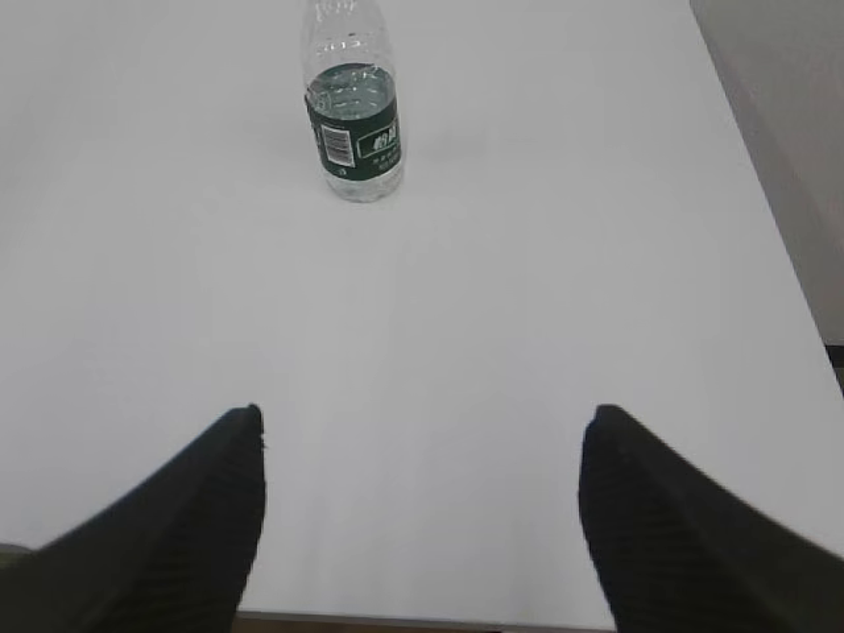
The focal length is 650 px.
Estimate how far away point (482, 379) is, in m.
0.387
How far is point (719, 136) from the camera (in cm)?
52.1
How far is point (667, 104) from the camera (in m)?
0.547
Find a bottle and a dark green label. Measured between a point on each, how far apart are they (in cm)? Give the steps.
Bottle: at (347, 53), depth: about 39.7 cm
Dark green label: at (359, 148), depth: about 43.2 cm
Gap across the image: about 5.0 cm
Depth gap = 43.2 - 39.7 = 3.5 cm
Distance = sqrt(gap across the image^2 + depth gap^2) = sqrt(5.0^2 + 3.5^2) = 6.1 cm
